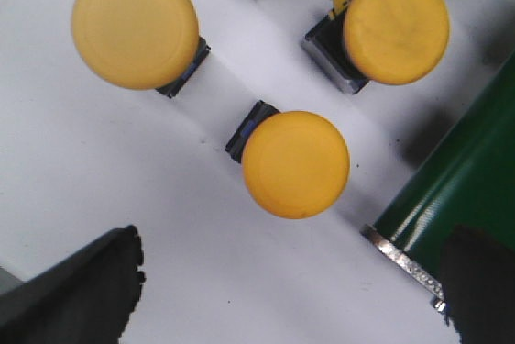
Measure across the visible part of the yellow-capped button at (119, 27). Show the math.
True size ≈ 3.8 cm
Opposite edges: (71, 27), (198, 27)
Apparent size = 198 - 71 = 127 px
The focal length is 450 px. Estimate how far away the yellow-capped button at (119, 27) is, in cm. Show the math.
Depth = focal length · true size / apparent size = 450 · 3.8 / 127 = 13.5 cm
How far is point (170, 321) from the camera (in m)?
0.230
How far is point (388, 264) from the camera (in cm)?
24.9
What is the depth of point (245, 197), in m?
0.229
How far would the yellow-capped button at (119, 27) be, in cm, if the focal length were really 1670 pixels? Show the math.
Depth = focal length · true size / apparent size = 1670 · 3.8 / 127 = 50.0 cm
